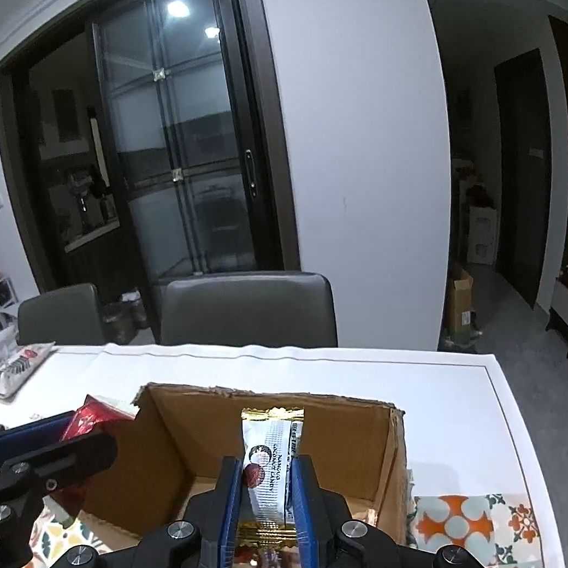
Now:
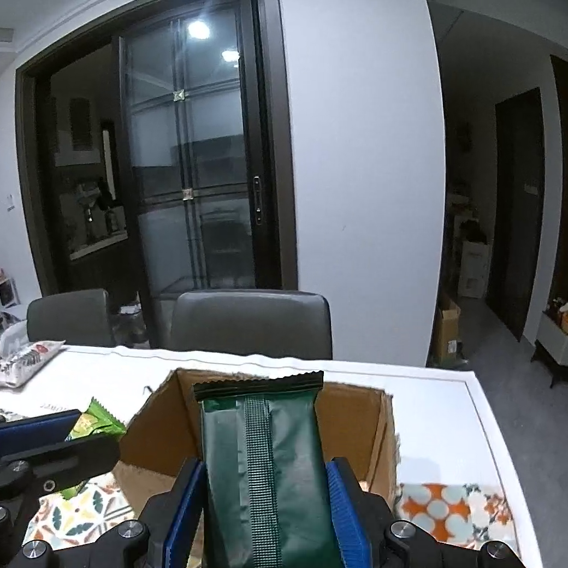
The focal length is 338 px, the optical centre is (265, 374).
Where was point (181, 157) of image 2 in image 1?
[167, 138]
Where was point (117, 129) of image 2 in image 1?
[99, 115]
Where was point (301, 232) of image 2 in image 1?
[299, 206]
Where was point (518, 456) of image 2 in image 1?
[536, 432]
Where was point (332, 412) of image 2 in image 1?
[331, 429]
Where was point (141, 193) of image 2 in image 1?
[130, 178]
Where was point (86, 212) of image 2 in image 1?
[79, 202]
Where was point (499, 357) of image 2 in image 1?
[513, 326]
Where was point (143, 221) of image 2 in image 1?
[135, 206]
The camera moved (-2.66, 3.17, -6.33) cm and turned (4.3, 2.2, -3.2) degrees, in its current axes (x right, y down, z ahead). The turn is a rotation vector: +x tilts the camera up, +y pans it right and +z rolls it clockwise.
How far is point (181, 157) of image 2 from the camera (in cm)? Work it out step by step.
In image 1: (167, 138)
Lens distortion: too large to triangulate
Depth by eye ≈ 126.9 cm
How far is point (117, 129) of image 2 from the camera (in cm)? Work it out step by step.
In image 1: (99, 115)
Lens distortion: too large to triangulate
Depth by eye ≈ 121.6 cm
